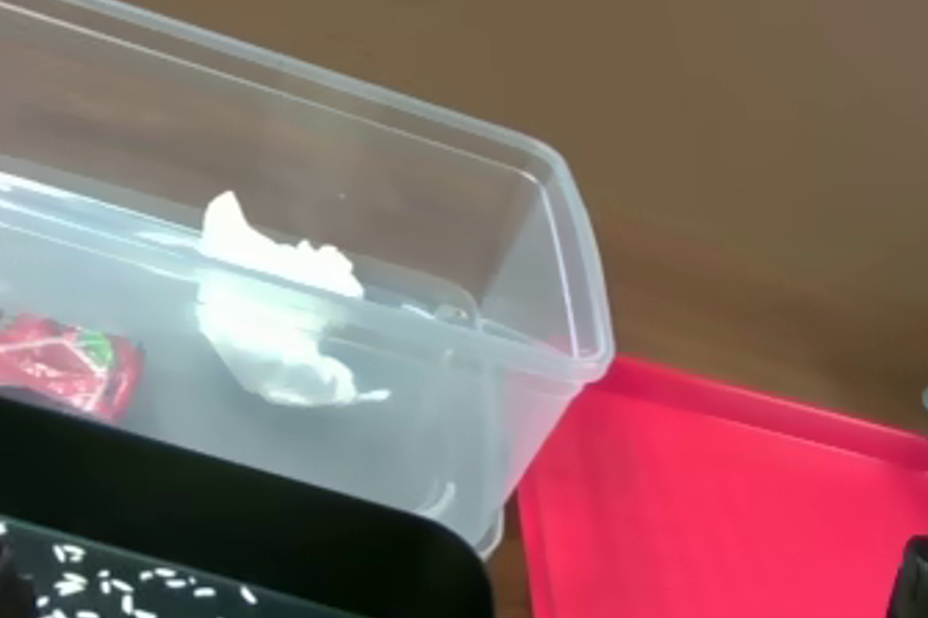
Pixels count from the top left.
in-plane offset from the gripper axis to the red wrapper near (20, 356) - Left 0.157 metres, then down 0.096 metres.
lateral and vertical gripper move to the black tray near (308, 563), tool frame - Left 0.049 metres, then down 0.139 metres.
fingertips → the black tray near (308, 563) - 0.206 metres.
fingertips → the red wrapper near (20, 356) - 0.271 metres.
